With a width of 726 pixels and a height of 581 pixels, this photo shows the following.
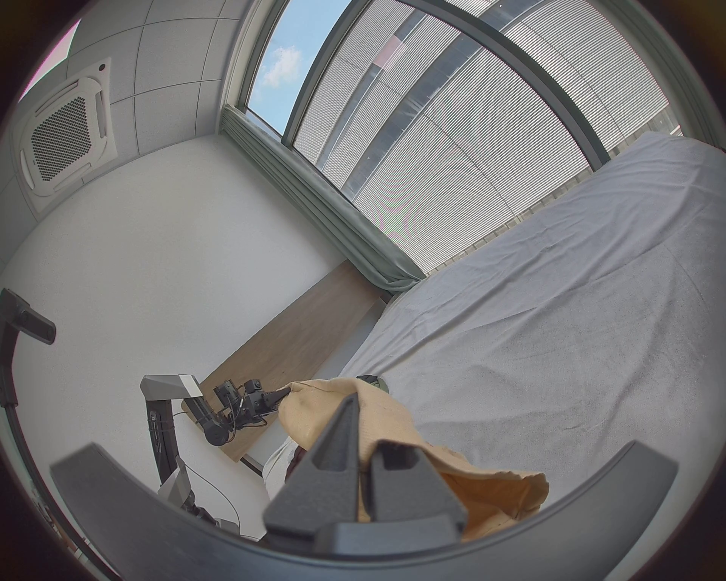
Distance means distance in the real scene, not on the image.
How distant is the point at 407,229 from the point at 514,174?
0.746 m

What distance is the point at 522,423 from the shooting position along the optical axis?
0.717 feet

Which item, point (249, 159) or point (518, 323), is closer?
point (518, 323)

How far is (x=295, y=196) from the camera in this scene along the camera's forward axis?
1.426m

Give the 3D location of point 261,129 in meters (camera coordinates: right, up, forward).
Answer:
(-0.876, 1.385, 1.265)

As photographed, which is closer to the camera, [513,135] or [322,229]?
[513,135]

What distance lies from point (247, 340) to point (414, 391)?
88.3 cm

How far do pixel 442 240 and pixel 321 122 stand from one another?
1227 mm

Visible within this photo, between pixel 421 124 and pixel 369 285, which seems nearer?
pixel 421 124

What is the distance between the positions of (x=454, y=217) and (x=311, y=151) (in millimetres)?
1204

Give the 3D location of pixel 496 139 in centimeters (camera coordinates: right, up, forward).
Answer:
(69.4, 78.6, 72.9)

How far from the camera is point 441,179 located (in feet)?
3.303

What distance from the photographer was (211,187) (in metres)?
1.226

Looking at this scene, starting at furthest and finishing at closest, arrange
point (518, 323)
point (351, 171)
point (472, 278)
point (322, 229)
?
1. point (322, 229)
2. point (351, 171)
3. point (472, 278)
4. point (518, 323)

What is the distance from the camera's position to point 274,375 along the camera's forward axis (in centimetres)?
93.3

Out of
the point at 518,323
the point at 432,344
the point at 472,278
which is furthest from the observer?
the point at 472,278

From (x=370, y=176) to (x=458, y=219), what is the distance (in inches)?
25.53

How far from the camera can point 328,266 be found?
1473 millimetres

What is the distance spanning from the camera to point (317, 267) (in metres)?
1.417

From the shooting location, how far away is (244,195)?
135.1 cm

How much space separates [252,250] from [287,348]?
27.86 inches

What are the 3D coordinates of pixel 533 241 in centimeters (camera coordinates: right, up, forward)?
(64.7, 18.8, 58.0)

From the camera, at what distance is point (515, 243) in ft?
2.263
